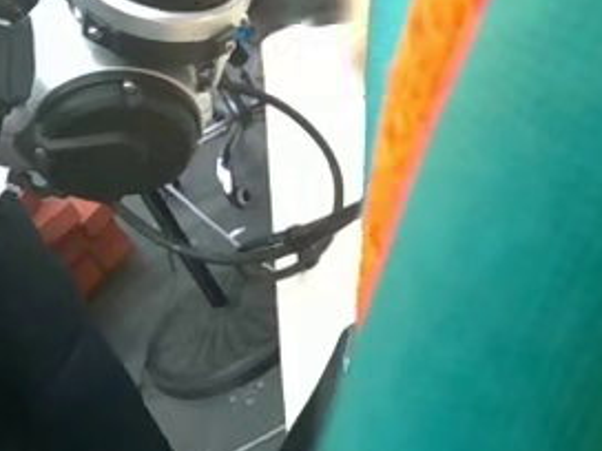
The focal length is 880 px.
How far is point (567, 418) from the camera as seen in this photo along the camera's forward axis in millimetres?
55

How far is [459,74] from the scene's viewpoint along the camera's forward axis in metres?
0.06

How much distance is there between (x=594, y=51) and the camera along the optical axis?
5.5 cm

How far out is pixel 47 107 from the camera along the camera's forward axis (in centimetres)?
31.2

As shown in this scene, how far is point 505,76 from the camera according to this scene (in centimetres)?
5.8

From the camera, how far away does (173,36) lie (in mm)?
296

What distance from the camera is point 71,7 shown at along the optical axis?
30.2 cm

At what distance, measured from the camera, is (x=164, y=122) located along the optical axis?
12.52 inches

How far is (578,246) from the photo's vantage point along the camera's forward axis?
5.5cm

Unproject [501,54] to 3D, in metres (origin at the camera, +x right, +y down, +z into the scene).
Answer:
(0.014, -0.012, 0.058)

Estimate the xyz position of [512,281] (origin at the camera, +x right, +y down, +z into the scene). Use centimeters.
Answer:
(1.4, 0.4, 5.7)

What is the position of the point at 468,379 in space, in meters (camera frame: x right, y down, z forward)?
(0.012, 0.011, 0.059)
